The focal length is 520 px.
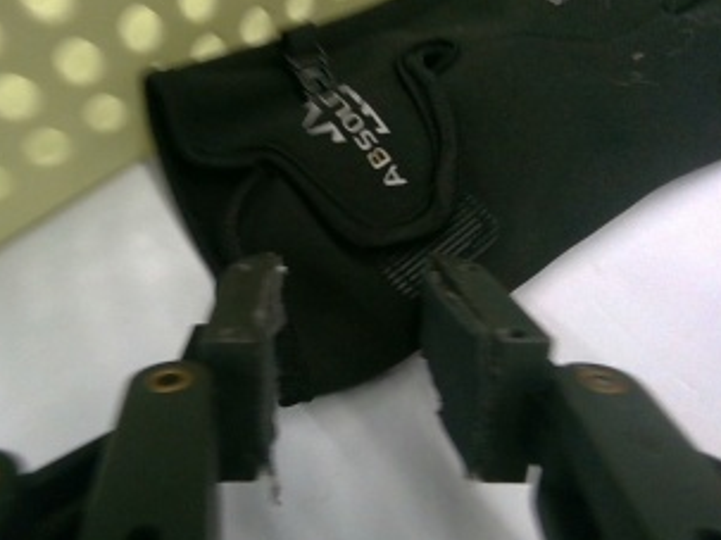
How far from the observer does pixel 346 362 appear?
0.314 ft

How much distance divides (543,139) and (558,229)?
2.3 centimetres

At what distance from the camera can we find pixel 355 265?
0.331ft

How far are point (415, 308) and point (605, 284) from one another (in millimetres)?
56

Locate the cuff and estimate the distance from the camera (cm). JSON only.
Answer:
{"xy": [339, 196], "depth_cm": 10.6}

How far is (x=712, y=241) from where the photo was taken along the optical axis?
136 millimetres

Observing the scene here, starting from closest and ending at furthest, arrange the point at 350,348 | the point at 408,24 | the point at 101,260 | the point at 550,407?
the point at 550,407 < the point at 350,348 < the point at 101,260 < the point at 408,24

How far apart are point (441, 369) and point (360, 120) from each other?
59mm

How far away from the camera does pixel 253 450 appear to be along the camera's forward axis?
0.229 feet

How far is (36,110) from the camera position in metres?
0.101

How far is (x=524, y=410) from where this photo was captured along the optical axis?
2.85 inches

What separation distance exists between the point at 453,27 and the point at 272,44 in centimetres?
5.3

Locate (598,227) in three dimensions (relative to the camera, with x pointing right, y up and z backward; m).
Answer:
(0.052, 0.010, -0.120)

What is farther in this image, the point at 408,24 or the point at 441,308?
the point at 408,24

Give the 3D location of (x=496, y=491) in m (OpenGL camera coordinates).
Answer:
(0.027, -0.044, -0.106)

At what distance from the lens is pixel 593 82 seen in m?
0.137

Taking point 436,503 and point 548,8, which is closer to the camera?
point 436,503

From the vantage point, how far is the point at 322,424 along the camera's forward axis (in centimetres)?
10.6
